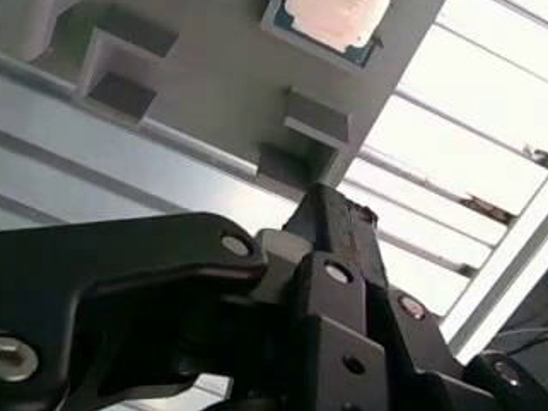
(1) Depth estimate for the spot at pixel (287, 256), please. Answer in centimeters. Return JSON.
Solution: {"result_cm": 12.9}
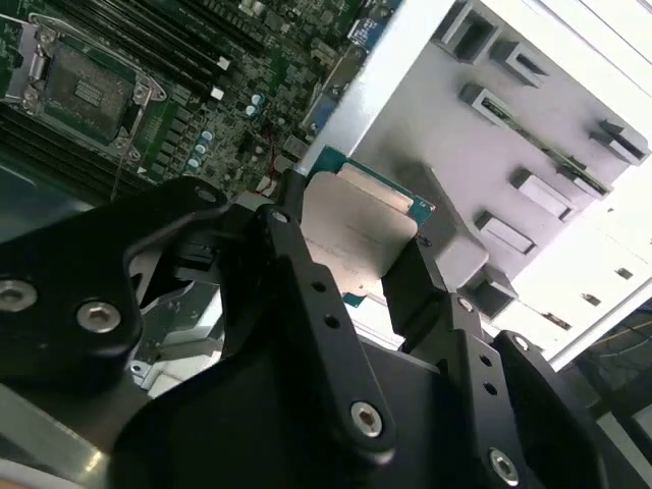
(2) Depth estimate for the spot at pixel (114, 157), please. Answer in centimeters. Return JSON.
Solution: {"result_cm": 33.2}
